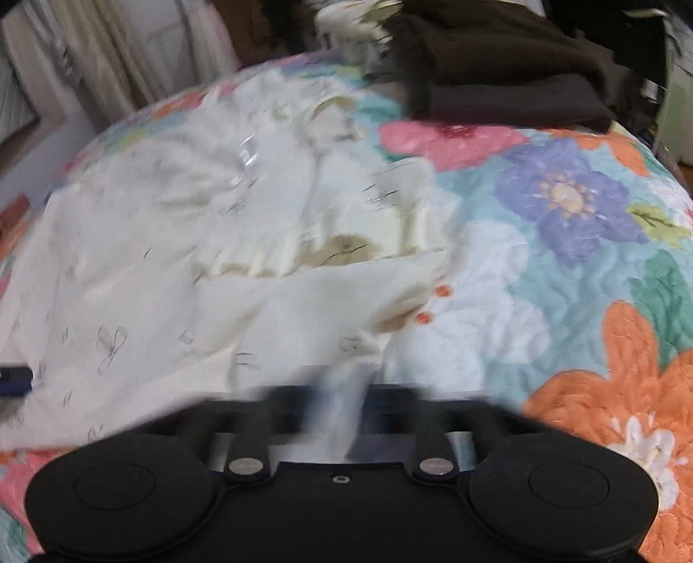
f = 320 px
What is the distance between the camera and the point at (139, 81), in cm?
102.8 cm

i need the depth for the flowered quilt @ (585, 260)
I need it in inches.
6.5 in

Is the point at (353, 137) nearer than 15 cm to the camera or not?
No

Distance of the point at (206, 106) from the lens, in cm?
44.4 cm

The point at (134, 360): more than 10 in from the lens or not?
No

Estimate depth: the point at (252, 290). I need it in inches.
7.9 in

